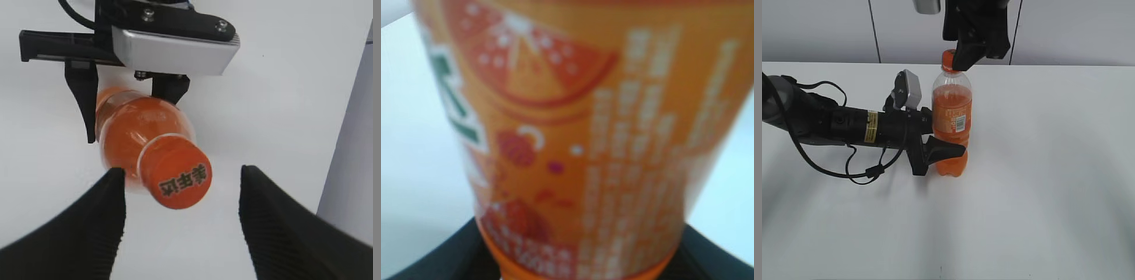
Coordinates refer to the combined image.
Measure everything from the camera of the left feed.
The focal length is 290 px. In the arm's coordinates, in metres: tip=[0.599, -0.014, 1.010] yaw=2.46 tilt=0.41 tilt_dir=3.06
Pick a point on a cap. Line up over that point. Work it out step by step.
Cap: at (176, 177)
Where the gripper would land: (184, 188)
Gap right in the image ≈ -0.003 m
Gap up in the image ≈ 0.005 m
Image right, in the arm's axes = (cos(yaw), sin(yaw)) = (cos(2.46), sin(2.46)) = (-0.777, 0.630)
Image up, in the arm's axes = (-sin(yaw), cos(yaw)) = (-0.630, -0.777)
Move = gap right · image right + gap up · image up = -0.003 · (-0.777, 0.630) + 0.005 · (-0.630, -0.777) = (-0.001, -0.006) m
Goal = tip + move = (0.599, -0.014) + (-0.001, -0.006) = (0.598, -0.020) m
Length of the move = √((-0.001)² + (-0.006)²) = 0.006 m
Lined up already (within 0.02 m)? 0.006 < 0.02, so yes
